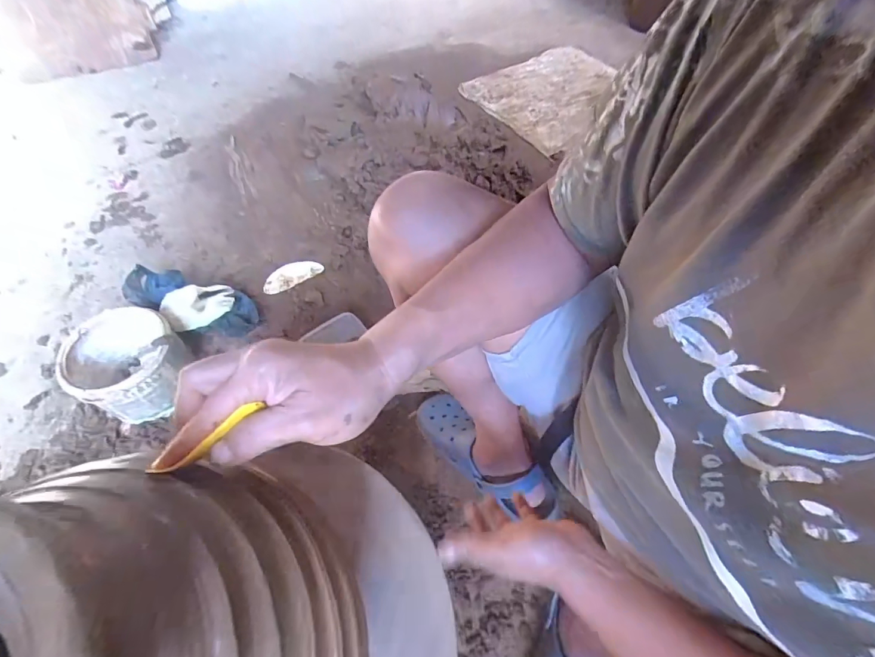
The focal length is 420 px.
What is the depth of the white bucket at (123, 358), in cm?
76.8
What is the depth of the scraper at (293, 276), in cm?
97.3
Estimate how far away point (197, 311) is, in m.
0.791
